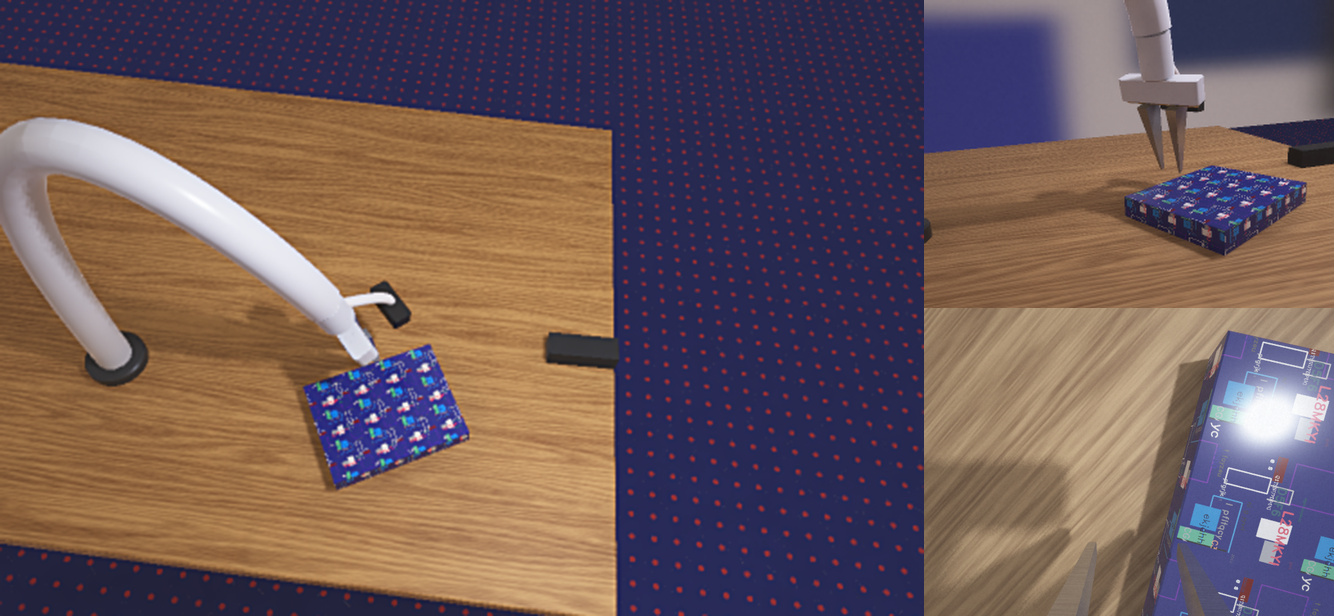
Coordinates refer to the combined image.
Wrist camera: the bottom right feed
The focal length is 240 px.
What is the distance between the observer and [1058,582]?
13.6 cm

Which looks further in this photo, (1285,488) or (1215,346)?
(1215,346)

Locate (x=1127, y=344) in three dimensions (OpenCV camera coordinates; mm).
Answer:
(-1, -61, 128)

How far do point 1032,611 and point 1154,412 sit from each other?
13.0 centimetres

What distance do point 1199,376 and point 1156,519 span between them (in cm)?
7.8

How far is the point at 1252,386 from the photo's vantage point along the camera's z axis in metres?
0.096

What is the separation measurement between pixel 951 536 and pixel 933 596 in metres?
0.037

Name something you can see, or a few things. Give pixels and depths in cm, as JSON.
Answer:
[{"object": "box", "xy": [1257, 484], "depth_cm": 9.7}]

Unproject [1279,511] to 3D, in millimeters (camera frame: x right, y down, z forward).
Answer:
(60, 20, 97)

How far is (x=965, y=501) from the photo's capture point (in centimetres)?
13.8

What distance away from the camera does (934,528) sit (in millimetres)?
139

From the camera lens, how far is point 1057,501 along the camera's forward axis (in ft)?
0.440

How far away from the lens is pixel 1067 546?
13.5 centimetres

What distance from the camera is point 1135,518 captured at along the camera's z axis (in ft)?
0.432

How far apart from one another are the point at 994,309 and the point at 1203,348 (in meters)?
0.114

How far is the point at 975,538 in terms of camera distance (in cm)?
13.8

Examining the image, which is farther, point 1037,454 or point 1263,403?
point 1037,454
